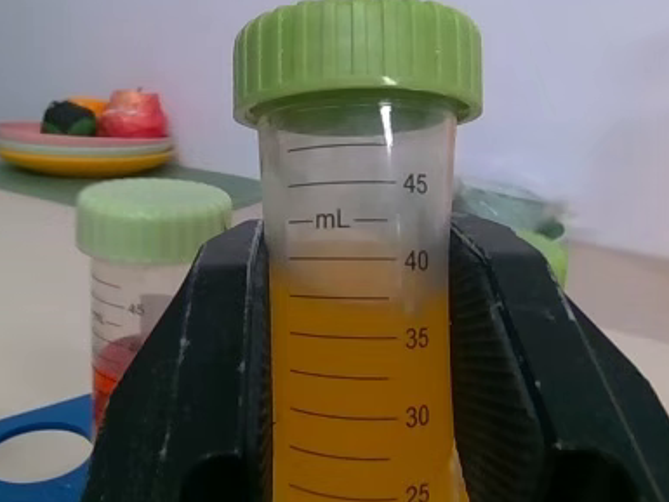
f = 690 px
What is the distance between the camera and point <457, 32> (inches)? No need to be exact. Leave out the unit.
3

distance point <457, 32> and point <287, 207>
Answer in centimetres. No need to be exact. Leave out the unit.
3

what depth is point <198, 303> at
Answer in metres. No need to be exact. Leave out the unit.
0.07

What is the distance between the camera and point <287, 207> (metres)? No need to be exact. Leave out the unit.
0.09

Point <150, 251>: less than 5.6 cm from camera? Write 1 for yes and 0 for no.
0

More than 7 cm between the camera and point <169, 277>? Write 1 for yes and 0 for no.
1

